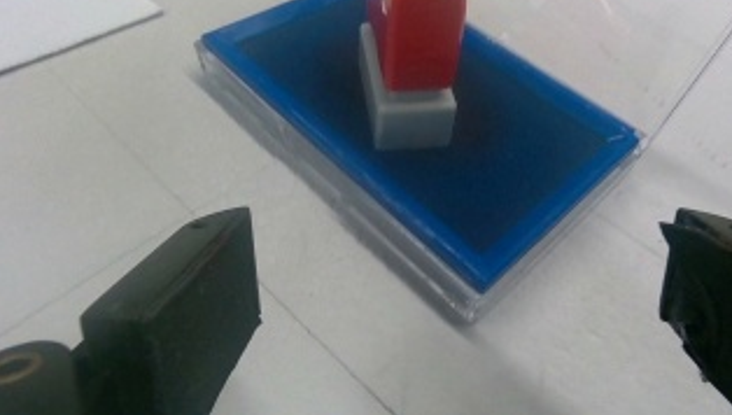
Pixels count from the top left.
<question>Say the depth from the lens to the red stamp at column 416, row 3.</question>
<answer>Around 0.129 meters.</answer>
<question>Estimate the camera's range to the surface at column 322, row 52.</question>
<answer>Roughly 0.184 meters from the viewpoint.</answer>
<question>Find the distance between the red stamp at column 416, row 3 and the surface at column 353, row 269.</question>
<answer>Looks like 0.075 meters.</answer>
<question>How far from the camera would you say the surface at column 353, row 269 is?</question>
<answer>That's 0.149 meters.</answer>
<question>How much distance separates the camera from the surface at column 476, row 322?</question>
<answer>0.139 meters from the camera.</answer>
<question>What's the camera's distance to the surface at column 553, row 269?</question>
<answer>It's 0.149 meters away.</answer>
